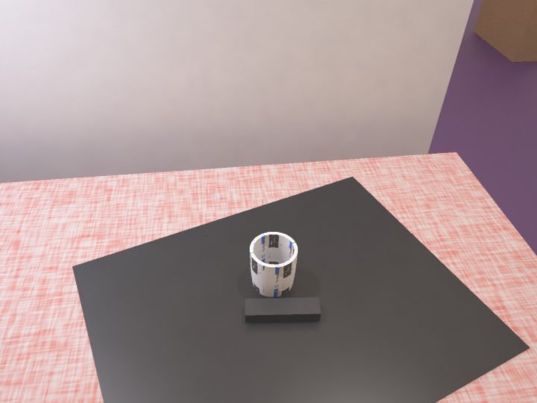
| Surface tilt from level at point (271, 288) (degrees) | 86 |
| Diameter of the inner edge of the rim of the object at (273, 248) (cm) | 6.3 |
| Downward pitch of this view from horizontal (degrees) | 41 |
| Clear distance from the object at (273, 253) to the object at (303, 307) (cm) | 1.4 |
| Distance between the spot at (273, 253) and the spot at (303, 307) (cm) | 10.6 |
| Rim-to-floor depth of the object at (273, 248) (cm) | 6.8 |
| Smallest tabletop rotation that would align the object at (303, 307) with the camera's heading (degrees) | 87 |
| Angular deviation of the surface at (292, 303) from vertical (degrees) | 90 |
